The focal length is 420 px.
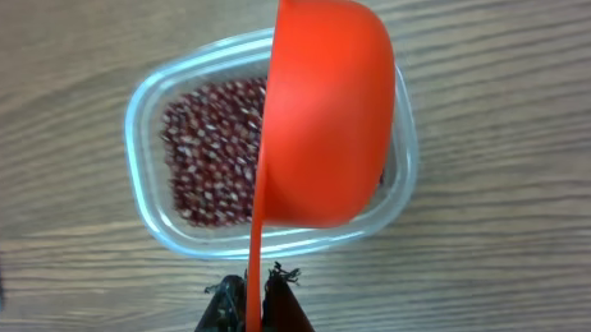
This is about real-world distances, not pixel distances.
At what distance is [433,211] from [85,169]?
0.862 feet

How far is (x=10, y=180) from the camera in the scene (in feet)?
1.076

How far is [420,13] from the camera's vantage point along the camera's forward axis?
0.918 ft

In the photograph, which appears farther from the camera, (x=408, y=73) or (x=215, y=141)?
(x=408, y=73)

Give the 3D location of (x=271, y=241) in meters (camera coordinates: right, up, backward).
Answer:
(-0.013, -0.042, -0.230)

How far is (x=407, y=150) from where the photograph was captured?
0.217 m

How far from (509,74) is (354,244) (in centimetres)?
15.2

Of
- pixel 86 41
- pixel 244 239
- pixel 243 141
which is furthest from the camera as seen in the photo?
pixel 86 41

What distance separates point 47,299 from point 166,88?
223 millimetres

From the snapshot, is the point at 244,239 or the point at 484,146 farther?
the point at 484,146

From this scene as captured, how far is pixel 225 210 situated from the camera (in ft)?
0.857

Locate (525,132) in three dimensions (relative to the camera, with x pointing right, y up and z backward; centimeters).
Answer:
(14.8, 2.2, -27.8)

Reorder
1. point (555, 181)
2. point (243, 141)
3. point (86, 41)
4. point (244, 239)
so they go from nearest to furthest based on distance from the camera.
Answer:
point (244, 239) → point (243, 141) → point (555, 181) → point (86, 41)

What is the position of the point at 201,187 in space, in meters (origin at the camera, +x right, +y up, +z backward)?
(-0.060, -0.013, -0.262)

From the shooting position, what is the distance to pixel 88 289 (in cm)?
32.6

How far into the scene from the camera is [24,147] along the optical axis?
0.324 metres

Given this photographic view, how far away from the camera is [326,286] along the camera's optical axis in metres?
0.301

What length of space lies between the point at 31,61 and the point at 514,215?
378 mm

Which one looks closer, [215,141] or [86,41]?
[215,141]

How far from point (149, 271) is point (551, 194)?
288 mm

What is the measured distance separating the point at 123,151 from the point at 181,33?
101 mm

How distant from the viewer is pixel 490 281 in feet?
0.943

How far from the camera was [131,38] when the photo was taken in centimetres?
30.6
